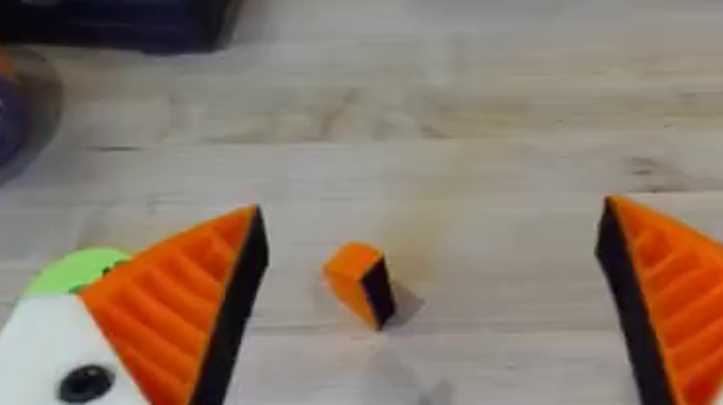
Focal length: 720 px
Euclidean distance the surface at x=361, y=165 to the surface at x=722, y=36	278mm
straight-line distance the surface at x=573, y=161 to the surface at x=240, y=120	234mm
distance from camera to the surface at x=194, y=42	535mm
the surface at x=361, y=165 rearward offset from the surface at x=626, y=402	90mm
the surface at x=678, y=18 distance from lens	510mm
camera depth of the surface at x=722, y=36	498mm
